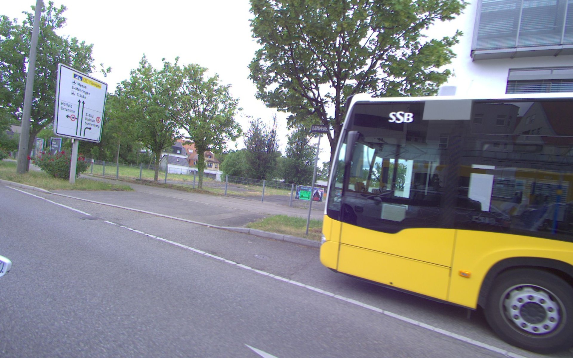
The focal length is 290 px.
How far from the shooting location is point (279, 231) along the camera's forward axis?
26.0ft

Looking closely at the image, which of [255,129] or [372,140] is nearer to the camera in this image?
[372,140]

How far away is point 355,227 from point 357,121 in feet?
4.93

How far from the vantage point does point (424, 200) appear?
4037 mm

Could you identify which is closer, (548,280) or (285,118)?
(548,280)

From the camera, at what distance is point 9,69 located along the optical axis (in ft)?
53.2

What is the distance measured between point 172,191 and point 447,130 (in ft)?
52.0

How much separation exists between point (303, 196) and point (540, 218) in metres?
11.6

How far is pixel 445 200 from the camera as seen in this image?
372 centimetres

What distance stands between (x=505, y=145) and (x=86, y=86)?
16795 millimetres

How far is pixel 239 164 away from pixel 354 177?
46.0 meters

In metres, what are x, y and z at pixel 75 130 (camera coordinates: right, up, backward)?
(-9.98, 2.58, -13.87)

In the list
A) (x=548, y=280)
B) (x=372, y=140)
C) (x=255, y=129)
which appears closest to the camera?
(x=548, y=280)

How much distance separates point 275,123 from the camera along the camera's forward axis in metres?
45.3

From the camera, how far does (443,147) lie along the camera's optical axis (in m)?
3.78

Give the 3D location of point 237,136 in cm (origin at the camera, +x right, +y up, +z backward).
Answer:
(-351, 338, -2042)

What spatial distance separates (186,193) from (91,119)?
5.78 metres

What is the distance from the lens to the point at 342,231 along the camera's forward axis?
436 cm

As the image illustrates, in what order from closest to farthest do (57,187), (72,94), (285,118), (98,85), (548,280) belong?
(548,280) < (285,118) < (57,187) < (72,94) < (98,85)

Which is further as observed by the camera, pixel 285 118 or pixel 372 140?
pixel 285 118

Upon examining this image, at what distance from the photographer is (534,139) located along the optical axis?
333cm

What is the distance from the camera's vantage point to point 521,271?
341cm

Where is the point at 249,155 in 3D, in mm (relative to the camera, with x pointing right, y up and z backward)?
(-5486, 4336, -42658)
